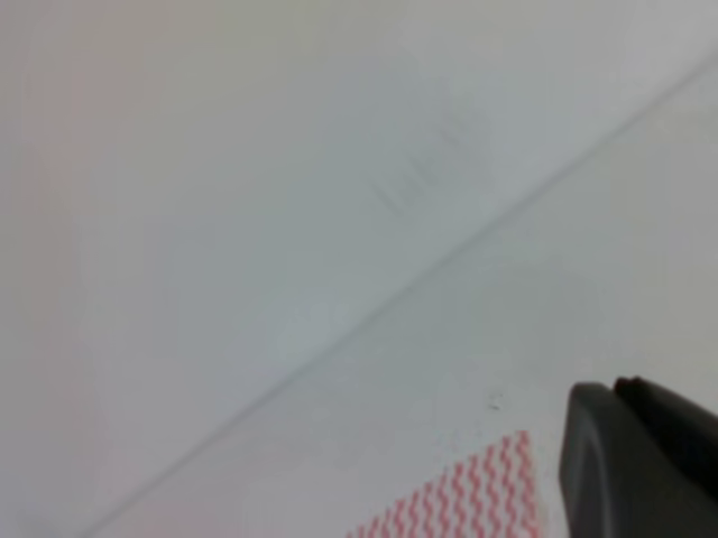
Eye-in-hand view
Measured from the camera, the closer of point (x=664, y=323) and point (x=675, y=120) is point (x=664, y=323).
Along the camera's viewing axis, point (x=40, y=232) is 782 millimetres out.
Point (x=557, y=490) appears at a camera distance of 410 millimetres.
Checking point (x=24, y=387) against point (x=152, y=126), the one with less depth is point (x=152, y=126).
